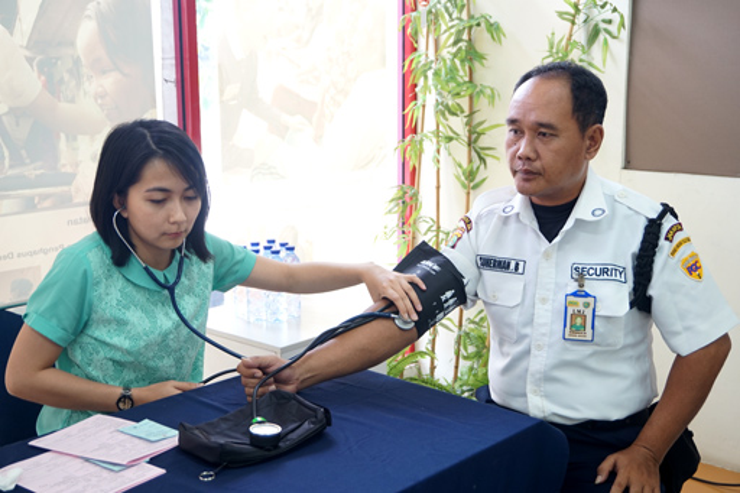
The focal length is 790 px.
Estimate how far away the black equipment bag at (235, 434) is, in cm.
127.7
